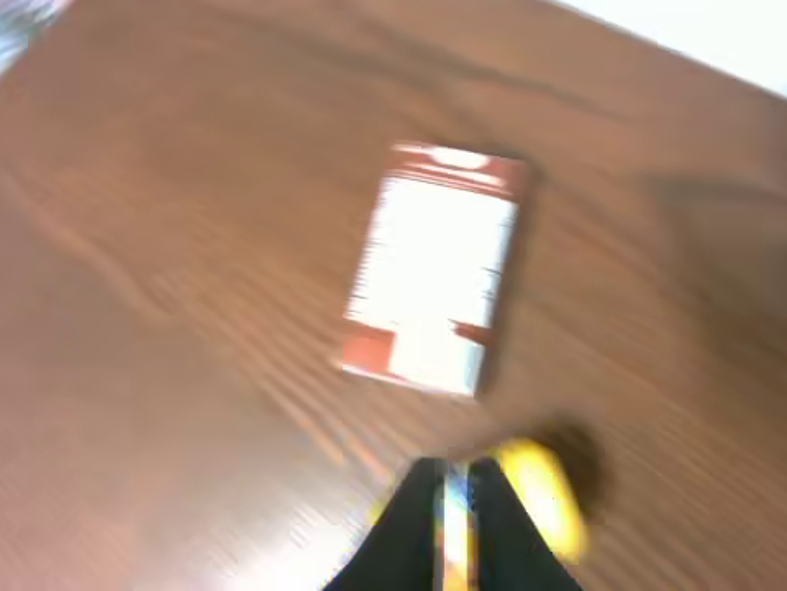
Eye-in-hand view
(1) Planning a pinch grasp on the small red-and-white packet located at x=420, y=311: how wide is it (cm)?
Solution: Just about 8.5 centimetres.
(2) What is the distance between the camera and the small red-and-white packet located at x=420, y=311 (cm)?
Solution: Roughly 31.3 centimetres from the viewpoint.
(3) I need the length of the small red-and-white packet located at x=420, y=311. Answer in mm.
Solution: I make the small red-and-white packet located at x=420, y=311 about 155 millimetres.
